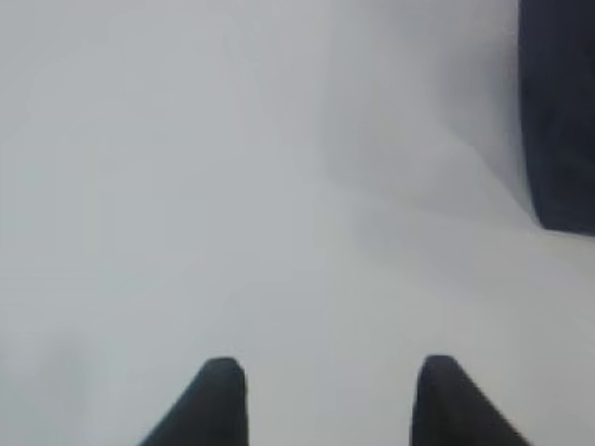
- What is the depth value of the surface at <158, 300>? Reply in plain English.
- The surface at <158, 300> is at a depth of 40.3 centimetres.
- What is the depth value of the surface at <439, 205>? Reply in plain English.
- The surface at <439, 205> is at a depth of 44.2 centimetres.
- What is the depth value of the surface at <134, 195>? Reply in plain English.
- The surface at <134, 195> is at a depth of 43.6 centimetres.
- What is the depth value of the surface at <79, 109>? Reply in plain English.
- The surface at <79, 109> is at a depth of 46.5 centimetres.
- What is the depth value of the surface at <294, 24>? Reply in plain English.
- The surface at <294, 24> is at a depth of 51.3 centimetres.
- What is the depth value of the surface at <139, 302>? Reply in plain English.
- The surface at <139, 302> is at a depth of 40.2 centimetres.
